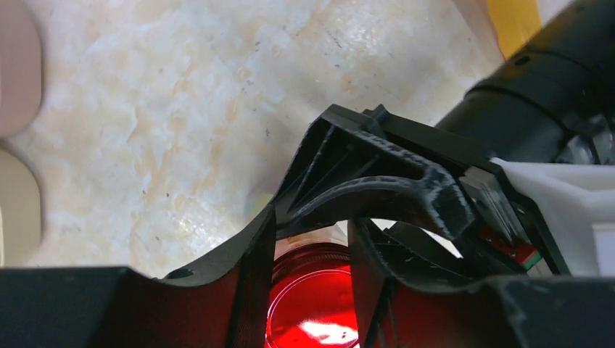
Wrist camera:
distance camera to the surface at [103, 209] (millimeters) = 237
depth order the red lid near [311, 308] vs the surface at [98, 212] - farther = surface at [98, 212]
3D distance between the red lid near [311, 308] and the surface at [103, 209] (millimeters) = 191
